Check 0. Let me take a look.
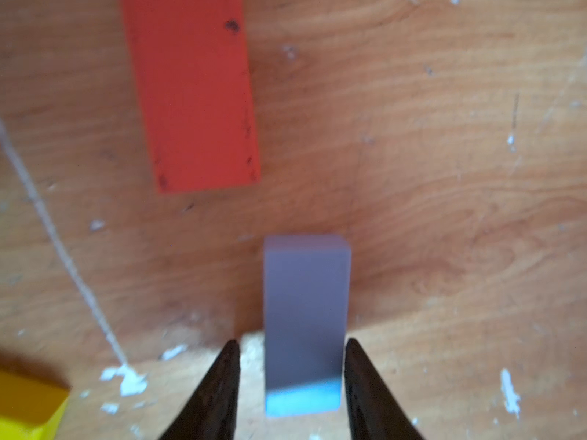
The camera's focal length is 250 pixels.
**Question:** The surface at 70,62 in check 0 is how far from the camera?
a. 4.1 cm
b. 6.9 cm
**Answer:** b

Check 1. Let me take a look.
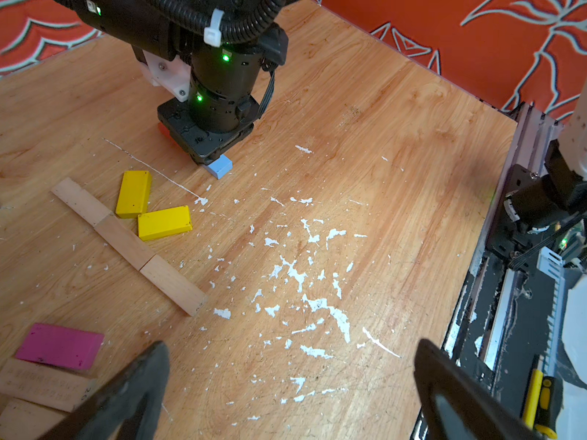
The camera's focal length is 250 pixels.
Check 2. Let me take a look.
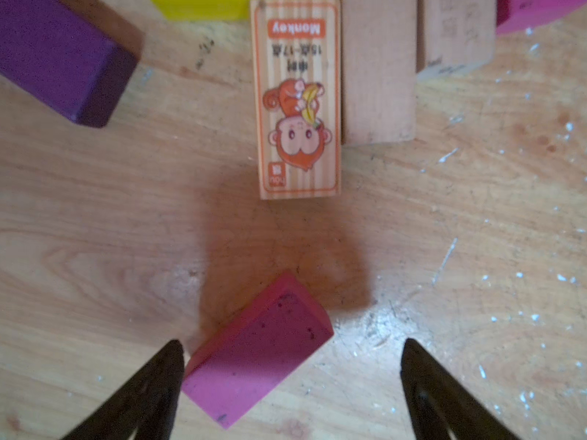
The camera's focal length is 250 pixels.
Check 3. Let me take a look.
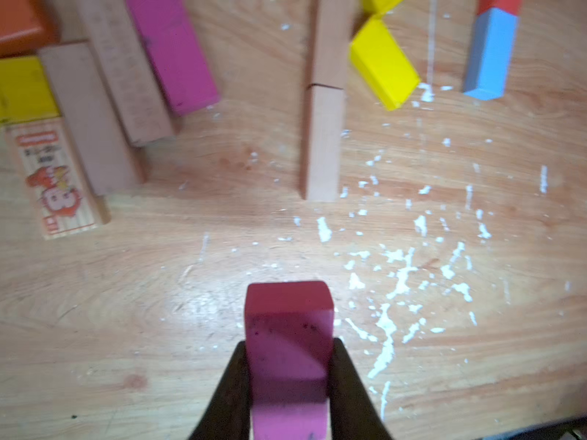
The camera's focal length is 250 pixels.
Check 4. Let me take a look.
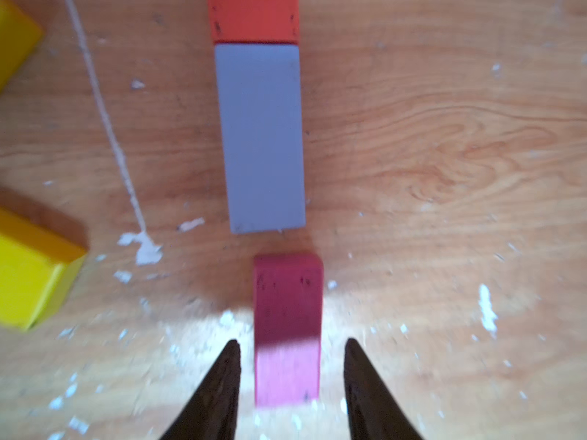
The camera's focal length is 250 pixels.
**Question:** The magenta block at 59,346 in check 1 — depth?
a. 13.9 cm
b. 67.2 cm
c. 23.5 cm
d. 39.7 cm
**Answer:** c

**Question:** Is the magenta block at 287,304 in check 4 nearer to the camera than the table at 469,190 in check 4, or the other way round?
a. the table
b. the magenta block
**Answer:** b

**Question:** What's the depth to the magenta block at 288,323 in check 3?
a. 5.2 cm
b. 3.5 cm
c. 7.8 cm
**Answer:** c

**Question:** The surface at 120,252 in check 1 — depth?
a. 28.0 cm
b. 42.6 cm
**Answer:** a

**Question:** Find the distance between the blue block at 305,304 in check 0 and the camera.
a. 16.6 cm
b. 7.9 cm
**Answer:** b

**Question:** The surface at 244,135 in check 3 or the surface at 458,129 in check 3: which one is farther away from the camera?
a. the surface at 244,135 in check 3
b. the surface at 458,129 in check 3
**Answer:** b

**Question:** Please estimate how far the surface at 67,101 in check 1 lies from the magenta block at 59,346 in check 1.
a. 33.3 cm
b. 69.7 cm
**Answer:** a

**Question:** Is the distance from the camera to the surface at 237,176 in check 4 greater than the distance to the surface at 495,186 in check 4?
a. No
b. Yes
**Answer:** a

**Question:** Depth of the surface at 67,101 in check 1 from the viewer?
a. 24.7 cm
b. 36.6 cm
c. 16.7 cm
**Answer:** b

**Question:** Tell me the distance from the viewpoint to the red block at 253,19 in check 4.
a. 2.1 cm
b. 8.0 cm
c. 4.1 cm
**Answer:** b

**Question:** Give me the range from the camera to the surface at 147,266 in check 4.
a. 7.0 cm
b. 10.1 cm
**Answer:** b

